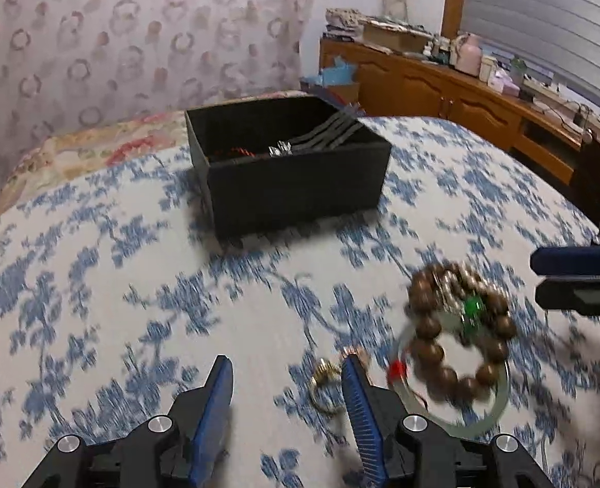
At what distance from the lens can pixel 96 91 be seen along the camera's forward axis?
1.456m

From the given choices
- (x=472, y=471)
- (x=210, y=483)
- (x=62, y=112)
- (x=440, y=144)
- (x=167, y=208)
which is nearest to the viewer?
(x=472, y=471)

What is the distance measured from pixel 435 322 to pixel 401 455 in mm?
91

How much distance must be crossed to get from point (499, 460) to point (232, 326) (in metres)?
0.136

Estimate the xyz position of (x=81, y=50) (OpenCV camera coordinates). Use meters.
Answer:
(-1.217, -1.170, 1.249)

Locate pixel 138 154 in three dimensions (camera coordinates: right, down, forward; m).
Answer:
(-0.529, -0.311, 0.934)

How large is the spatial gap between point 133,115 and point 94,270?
1949 mm

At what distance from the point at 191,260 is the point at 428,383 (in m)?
0.156

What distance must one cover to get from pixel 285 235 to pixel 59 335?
0.161m

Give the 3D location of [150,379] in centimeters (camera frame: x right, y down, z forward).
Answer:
(-7.3, 6.4, 13.1)

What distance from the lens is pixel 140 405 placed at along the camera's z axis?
0.395ft

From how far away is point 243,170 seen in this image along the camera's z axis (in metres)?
0.179

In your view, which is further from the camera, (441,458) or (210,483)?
(210,483)

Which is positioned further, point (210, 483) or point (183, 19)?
point (183, 19)

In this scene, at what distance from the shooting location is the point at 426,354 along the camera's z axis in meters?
0.137

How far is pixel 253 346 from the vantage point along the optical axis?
15.1 cm

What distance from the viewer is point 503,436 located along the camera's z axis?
0.061 meters

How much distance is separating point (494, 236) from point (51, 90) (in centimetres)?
212.7

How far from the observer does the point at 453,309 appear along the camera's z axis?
0.165m

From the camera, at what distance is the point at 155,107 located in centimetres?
174.4

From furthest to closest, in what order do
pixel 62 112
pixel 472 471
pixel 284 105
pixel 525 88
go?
pixel 62 112 > pixel 525 88 > pixel 284 105 > pixel 472 471

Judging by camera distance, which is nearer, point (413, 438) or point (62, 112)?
point (413, 438)

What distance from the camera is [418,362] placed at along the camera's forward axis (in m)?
0.147
